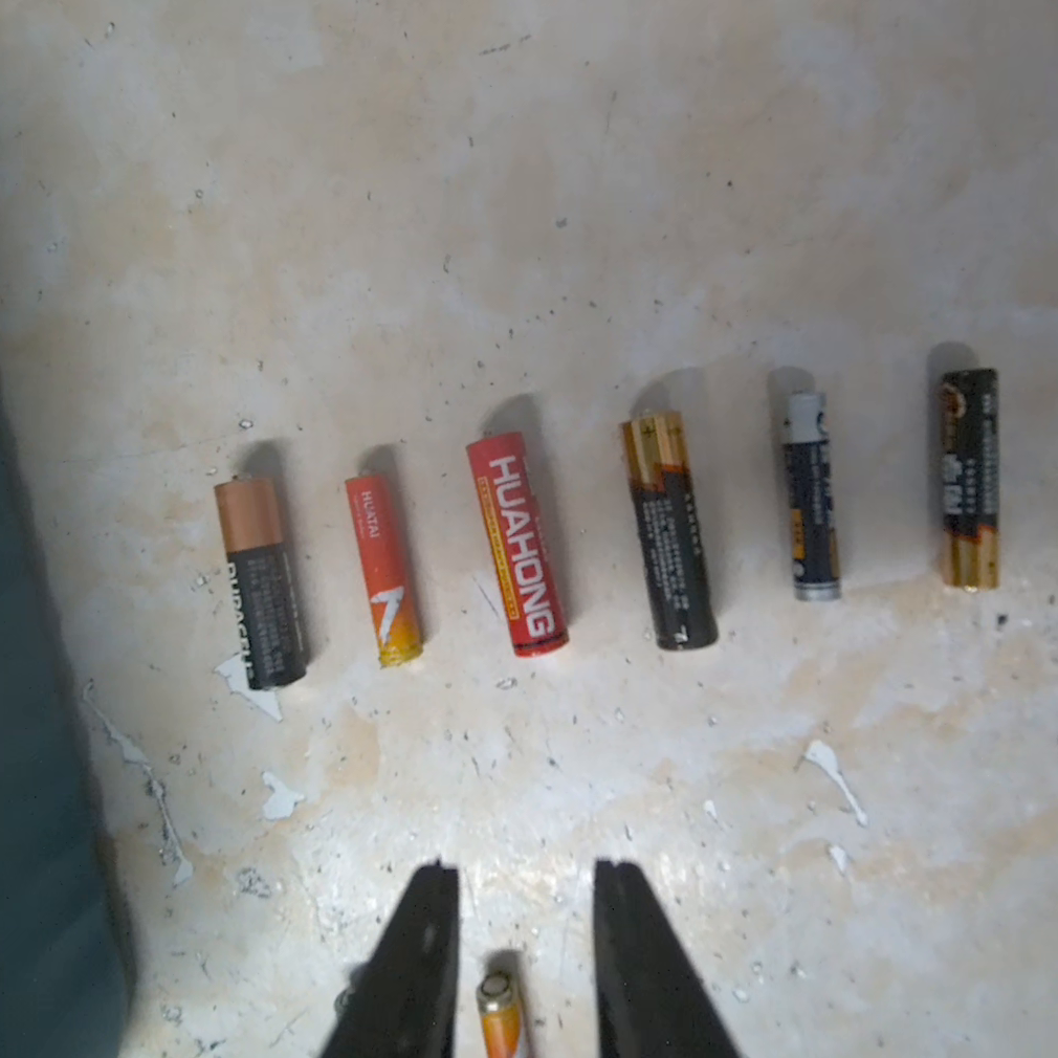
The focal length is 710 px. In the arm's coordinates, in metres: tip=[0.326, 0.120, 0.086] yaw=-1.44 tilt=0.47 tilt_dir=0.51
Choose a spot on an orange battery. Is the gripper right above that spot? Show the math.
Orange battery: pixel (509, 1053)
Going straight down, the gripper lands at: (572, 725)
Error right in the picture ≈ -0.013 m
Error up in the picture ≈ -0.072 m
Picture right, in the arm's axes = (cos(yaw), sin(yaw)) = (cos(-1.44), sin(-1.44)) = (0.130, -0.991)
Picture up, in the arm's axes = (-sin(yaw), cos(yaw)) = (0.991, 0.130)
Move = error right × picture right + error up × picture up = -0.013 × (0.130, -0.991) + (-0.072) × (0.991, 0.130) = (-0.073, 0.004) m
Goal = tip + move = (0.326, 0.120) + (-0.073, 0.004) = (0.253, 0.124) m
Distance to move = √((-0.073)² + 0.004²) = 0.073 m
Lined up (within 0.02 m)? 0.073 ≥ 0.02, so no
